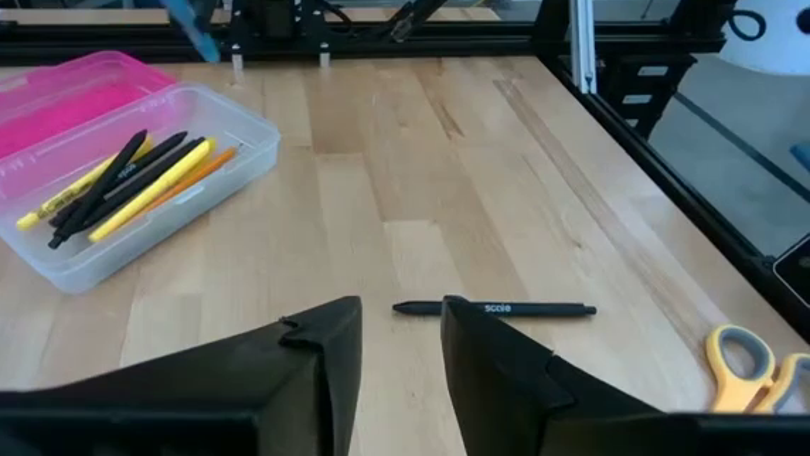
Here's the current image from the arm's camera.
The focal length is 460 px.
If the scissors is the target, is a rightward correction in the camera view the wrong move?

No.

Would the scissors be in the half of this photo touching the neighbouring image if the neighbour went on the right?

Yes.

